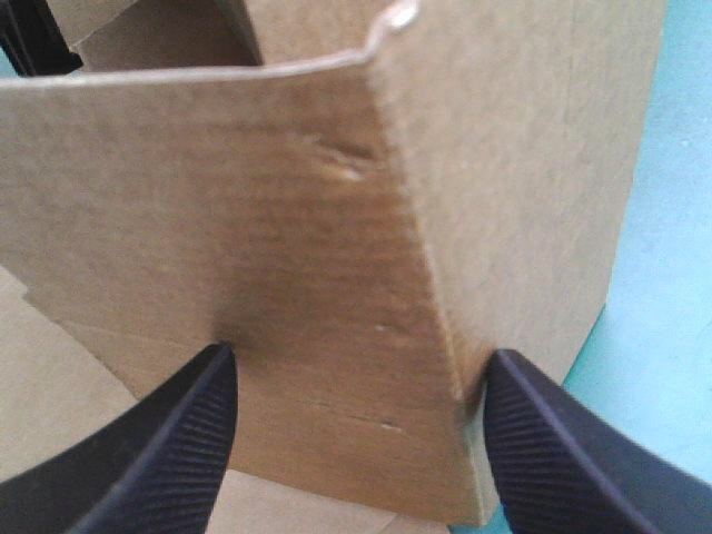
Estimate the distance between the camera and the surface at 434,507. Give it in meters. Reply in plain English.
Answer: About 0.172 m.
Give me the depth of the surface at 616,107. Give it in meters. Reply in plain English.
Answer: Depth: 0.139 m.
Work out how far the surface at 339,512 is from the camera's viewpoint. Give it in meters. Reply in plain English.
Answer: Depth: 0.209 m.
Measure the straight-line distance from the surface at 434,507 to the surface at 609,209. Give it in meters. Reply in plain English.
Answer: My estimate is 0.107 m.
